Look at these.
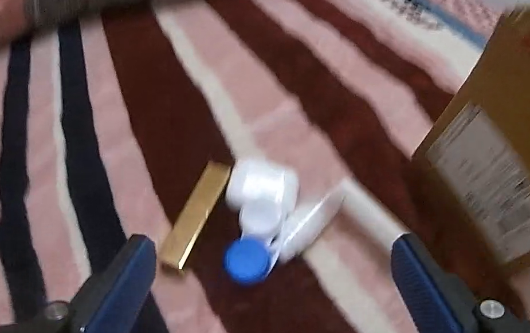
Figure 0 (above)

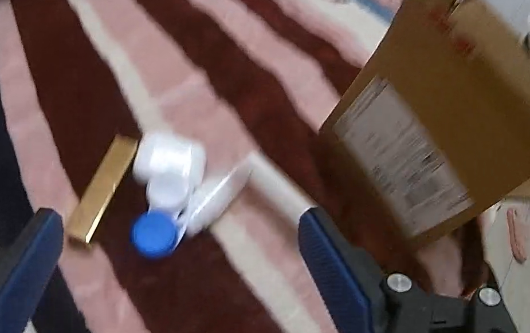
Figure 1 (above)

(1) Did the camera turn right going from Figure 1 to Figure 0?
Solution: no
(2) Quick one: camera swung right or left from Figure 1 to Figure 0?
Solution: left
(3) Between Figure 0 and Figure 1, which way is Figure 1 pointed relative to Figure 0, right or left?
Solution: right
